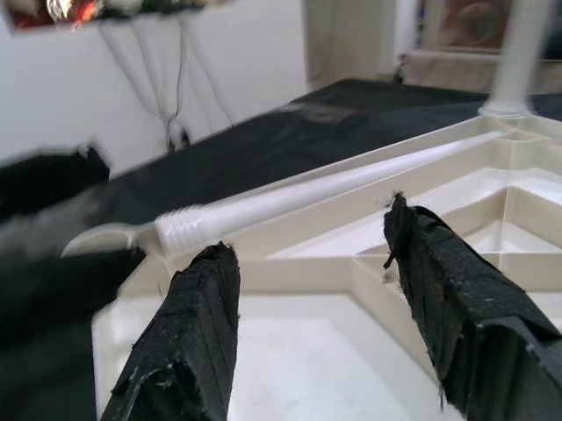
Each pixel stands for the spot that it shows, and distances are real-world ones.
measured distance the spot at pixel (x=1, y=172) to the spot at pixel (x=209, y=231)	137 millimetres
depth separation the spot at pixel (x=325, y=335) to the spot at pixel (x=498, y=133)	206 millimetres
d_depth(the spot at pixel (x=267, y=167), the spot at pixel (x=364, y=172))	104 millimetres
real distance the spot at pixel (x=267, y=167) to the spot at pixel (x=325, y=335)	272 millimetres
